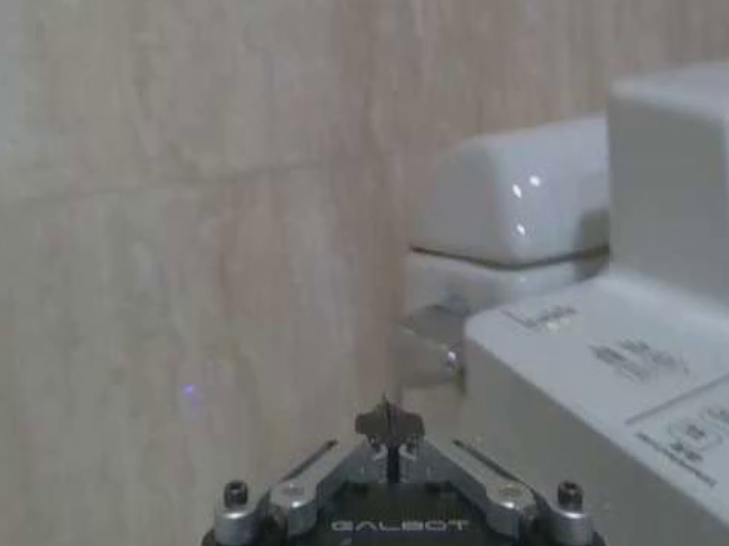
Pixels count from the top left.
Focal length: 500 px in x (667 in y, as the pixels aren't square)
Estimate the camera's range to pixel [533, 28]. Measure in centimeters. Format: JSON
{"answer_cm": 48.8}
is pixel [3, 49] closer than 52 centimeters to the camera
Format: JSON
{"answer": true}
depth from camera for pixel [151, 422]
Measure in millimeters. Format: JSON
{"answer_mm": 347}
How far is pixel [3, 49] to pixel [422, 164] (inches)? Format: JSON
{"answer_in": 12.1}
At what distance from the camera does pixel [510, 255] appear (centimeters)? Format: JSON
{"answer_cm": 31.1}
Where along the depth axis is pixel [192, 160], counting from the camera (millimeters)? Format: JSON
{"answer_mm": 365}
